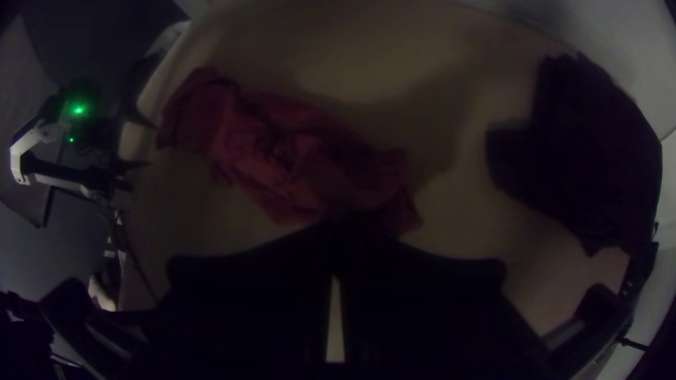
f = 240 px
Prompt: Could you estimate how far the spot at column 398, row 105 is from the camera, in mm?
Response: 298 mm.

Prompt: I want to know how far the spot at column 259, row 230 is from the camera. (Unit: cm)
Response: 30.3 cm.

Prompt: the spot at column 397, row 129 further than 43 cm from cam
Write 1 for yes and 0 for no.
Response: 0

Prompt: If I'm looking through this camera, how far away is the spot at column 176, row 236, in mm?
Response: 353 mm.

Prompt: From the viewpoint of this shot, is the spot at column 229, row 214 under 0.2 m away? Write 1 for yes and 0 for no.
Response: 0

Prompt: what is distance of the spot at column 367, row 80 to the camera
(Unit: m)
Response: 0.325 m.

